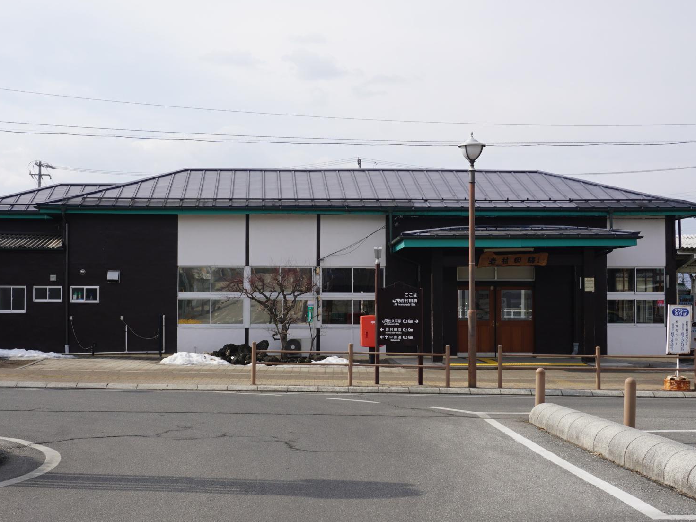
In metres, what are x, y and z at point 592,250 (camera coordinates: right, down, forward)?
(7.90, -0.35, 24.98)

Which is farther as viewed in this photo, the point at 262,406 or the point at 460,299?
the point at 460,299

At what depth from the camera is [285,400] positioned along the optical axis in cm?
1543

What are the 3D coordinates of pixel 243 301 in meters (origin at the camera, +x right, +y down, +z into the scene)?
(-3.57, 1.40, 25.69)

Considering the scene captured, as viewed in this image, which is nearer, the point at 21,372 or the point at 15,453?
the point at 15,453

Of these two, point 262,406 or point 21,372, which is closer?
point 262,406

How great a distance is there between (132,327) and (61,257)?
3.42 m

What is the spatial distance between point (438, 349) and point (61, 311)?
12.7 metres

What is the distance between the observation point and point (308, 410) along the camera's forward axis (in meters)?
13.9

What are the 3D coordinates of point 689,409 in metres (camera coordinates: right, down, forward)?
(6.71, 2.93, 15.30)

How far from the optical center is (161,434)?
1079cm

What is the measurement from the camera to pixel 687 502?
7.53 meters

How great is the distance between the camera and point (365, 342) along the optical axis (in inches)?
811

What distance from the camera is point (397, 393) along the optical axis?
1719 cm

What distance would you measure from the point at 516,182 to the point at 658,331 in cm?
766

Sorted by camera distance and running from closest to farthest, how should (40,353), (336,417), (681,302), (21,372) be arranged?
1. (336,417)
2. (21,372)
3. (40,353)
4. (681,302)

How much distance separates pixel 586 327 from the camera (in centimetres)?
2492

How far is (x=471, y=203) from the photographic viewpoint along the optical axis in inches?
726

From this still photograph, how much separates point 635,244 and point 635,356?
676 cm

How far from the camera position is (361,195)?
1082 inches

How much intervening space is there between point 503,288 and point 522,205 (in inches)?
121

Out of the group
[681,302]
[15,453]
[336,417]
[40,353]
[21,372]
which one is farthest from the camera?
[681,302]

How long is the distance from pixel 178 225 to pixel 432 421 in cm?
1550
